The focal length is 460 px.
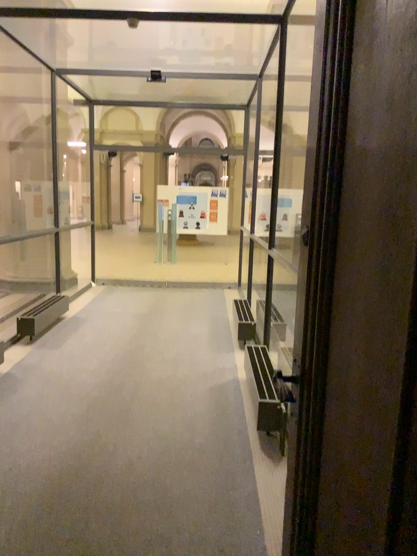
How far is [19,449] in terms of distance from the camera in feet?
9.57

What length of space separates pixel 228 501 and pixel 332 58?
2221mm

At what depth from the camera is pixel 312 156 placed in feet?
4.38

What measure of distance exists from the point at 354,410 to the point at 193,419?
2.57 m

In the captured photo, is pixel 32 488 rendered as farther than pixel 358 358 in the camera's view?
Yes

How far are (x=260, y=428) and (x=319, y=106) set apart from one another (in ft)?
7.99

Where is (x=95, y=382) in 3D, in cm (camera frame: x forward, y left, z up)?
(399, 97, -95)

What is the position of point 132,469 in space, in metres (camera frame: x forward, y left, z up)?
(2.75, 0.45, -1.18)

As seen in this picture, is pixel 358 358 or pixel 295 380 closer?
pixel 358 358

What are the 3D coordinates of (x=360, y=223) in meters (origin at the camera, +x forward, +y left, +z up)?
(1.00, -0.33, 0.10)

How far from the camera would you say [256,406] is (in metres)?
3.28

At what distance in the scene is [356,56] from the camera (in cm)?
104

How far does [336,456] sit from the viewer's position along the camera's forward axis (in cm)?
111

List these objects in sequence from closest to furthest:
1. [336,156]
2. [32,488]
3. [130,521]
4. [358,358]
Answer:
[358,358], [336,156], [130,521], [32,488]

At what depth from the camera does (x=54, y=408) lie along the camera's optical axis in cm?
349

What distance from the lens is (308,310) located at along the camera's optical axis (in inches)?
52.6

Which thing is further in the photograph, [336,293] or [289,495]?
[289,495]

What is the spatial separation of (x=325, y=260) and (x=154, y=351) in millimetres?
3793

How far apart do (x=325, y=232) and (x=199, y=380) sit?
3.18 m

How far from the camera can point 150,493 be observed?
8.33ft

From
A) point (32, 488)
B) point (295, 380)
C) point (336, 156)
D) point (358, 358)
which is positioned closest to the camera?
point (358, 358)

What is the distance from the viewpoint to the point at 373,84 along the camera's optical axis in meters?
0.95

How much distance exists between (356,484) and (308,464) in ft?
1.14
